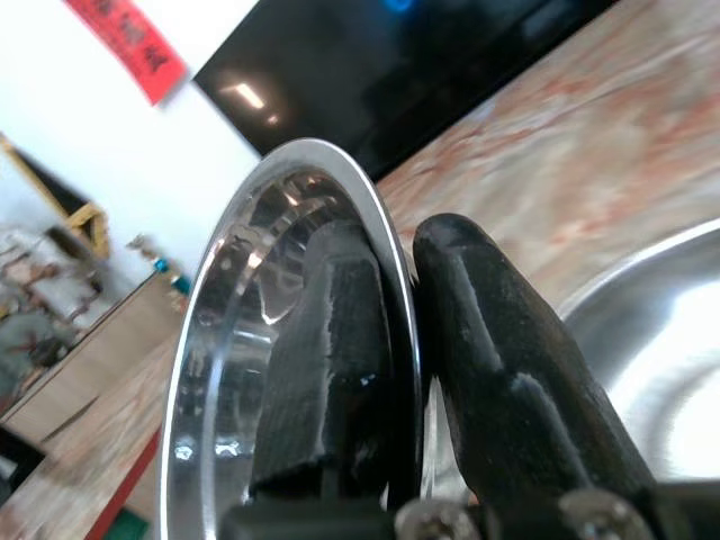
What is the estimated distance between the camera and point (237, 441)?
171mm

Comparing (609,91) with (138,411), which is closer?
(609,91)

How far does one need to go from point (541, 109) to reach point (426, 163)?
22.5cm

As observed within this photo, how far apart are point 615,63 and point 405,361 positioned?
1.776 ft

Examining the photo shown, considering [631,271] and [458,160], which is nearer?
[631,271]

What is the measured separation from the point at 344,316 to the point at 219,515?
0.437 feet

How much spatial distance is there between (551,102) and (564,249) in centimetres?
28.7

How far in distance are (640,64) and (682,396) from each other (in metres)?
0.39

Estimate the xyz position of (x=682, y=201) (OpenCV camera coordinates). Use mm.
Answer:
(196, -38, 275)

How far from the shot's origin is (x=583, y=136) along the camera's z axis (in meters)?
0.42

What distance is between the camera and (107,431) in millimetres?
1060

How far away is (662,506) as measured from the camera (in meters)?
0.05

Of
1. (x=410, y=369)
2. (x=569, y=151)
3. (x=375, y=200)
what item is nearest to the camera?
(x=410, y=369)

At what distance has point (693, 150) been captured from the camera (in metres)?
0.30

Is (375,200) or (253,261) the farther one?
(253,261)

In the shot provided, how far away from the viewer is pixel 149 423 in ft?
2.58

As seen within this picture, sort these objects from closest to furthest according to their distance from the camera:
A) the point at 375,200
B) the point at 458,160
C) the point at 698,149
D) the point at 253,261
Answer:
the point at 375,200
the point at 253,261
the point at 698,149
the point at 458,160

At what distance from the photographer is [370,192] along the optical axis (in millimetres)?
91

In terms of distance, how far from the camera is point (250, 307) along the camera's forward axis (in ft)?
0.59

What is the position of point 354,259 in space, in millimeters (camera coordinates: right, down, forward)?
(-1, -1, 74)

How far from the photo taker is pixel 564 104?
50.6cm

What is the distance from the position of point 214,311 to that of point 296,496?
0.429ft

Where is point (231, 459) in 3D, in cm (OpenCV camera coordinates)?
(-4.8, 7.3, 16.9)
